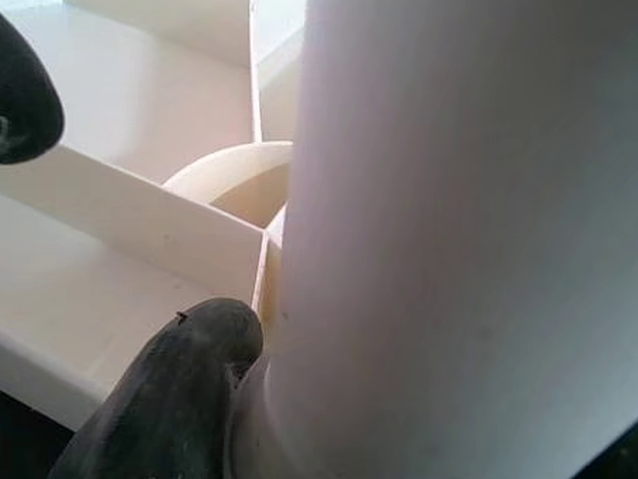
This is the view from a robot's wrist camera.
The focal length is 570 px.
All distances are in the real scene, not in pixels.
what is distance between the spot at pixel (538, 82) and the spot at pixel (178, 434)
roughly 4.9 centimetres

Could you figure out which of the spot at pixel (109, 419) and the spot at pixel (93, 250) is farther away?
the spot at pixel (93, 250)

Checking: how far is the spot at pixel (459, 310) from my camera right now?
roughly 5.3 centimetres

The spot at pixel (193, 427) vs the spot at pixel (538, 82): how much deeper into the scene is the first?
roughly 2.0 centimetres

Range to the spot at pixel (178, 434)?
roughly 6.1 centimetres

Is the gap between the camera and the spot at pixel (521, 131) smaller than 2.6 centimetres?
no

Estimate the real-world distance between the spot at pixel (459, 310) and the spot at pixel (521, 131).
roughly 1.8 centimetres

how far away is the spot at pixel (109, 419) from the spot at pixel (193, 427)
roughly 0.9 centimetres

